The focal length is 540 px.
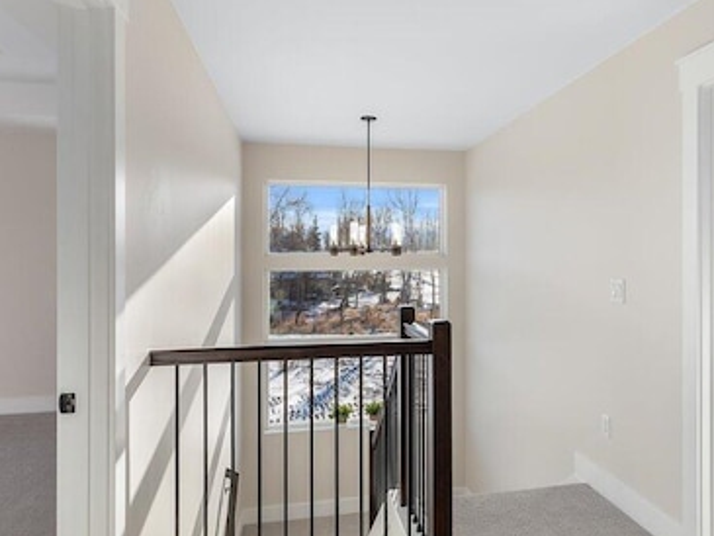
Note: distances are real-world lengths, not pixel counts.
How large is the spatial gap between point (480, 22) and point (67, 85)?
1.73 metres

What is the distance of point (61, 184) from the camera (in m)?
1.67

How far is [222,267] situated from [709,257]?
309 cm

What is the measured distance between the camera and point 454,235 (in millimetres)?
5448

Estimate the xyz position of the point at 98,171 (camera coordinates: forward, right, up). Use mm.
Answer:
(1665, -734, 281)

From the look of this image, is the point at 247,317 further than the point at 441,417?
Yes

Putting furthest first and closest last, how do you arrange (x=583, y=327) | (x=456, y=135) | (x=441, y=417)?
(x=456, y=135) > (x=583, y=327) > (x=441, y=417)

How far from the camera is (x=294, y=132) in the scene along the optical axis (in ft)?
15.5

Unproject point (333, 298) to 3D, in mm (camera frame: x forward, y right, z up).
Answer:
(5546, -205, -309)

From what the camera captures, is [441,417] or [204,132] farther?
[204,132]

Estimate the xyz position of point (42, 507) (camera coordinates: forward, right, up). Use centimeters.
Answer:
(304, -162, -126)

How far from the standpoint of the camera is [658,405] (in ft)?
7.71

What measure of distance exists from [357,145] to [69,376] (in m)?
3.99

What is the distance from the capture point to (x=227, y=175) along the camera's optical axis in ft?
13.9

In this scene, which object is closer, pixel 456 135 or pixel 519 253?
pixel 519 253

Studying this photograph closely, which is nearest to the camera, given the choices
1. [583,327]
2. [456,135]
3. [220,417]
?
[583,327]

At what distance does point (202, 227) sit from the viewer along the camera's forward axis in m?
3.20

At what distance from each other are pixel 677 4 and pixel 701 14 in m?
0.12

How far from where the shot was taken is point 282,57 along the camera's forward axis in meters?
3.02

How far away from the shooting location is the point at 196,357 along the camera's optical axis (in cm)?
204

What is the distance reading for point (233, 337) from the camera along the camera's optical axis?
459 cm

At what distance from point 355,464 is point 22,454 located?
2868 mm

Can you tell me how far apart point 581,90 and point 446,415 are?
2.14 metres
